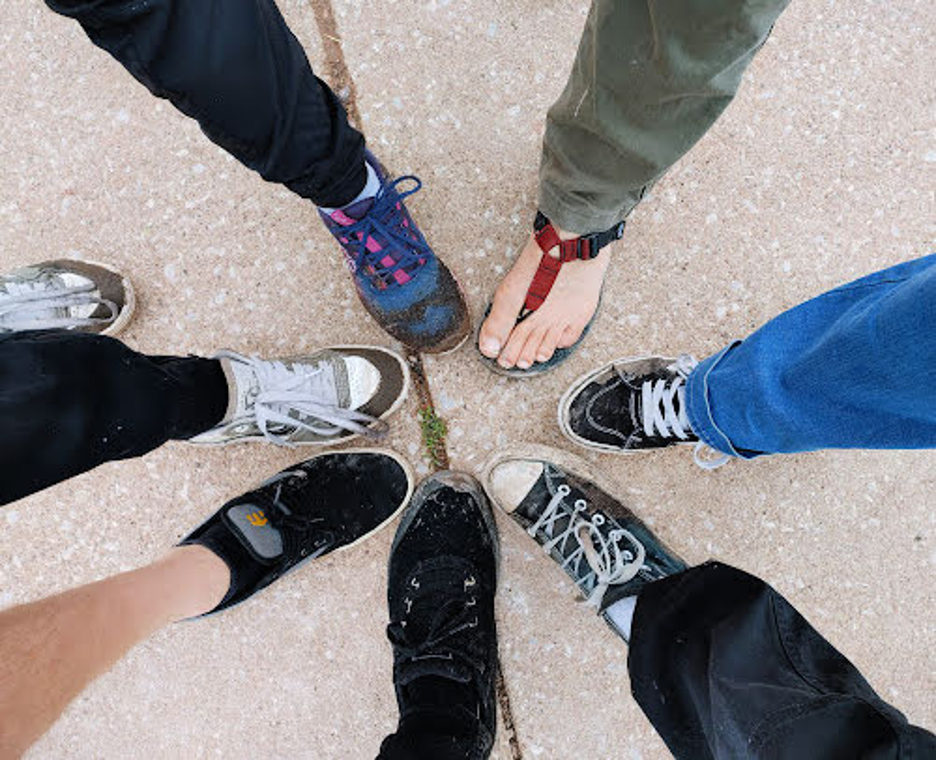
Prompt: Where along the depth axis is the sandal with red strap at (549, 279), counting from the camera?
Response: 30.6 in

Prompt: Work out how far the black sneaker at (304, 517) is from the camera's viewpoint.
Response: 31.8 in

Prompt: Compute the depth of the blue hiking shoe at (399, 268) in camera coordinates.
Response: 30.4 in

Prompt: How far does the sandal with red strap at (549, 279) sit from the black sneaker at (304, 517)?
Response: 13.1 in

Prompt: Give me the depth of the spot at pixel (551, 429).
Response: 33.3 in

Prompt: Please compute the straight-line distance between the blue hiking shoe at (399, 268) and the spot at pixel (605, 506).
Response: 12.3 in

